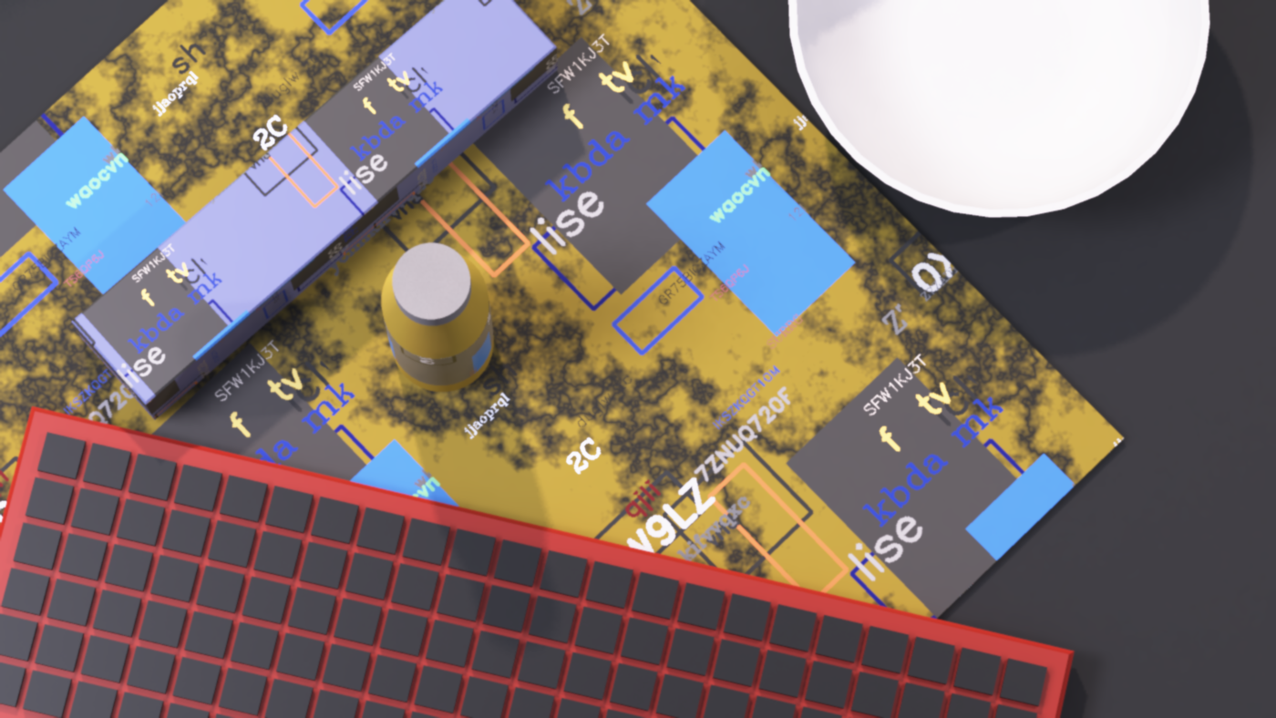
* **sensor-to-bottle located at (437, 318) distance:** 167 centimetres.
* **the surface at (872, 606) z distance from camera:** 176 centimetres.
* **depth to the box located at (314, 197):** 177 centimetres.
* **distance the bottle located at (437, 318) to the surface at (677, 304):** 16 centimetres.
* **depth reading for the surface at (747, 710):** 175 centimetres.
